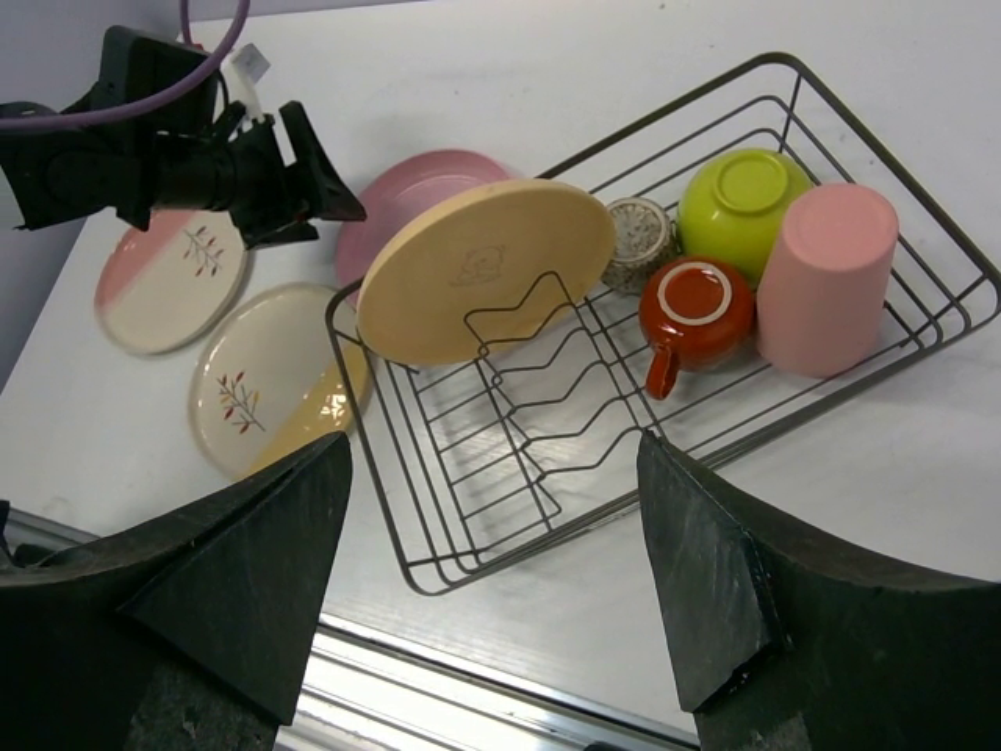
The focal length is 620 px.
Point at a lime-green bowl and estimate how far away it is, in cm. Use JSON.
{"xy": [735, 202], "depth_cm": 45.0}
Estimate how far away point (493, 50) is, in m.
0.69
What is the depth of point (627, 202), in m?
0.50
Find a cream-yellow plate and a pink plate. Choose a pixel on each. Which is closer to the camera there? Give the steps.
Cream-yellow plate: at (474, 251), depth ≈ 40.5 cm
Pink plate: at (429, 179), depth ≈ 64.6 cm
Compare the depths: 40.5 < 64.6
Answer: cream-yellow plate
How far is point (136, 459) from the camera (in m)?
0.64
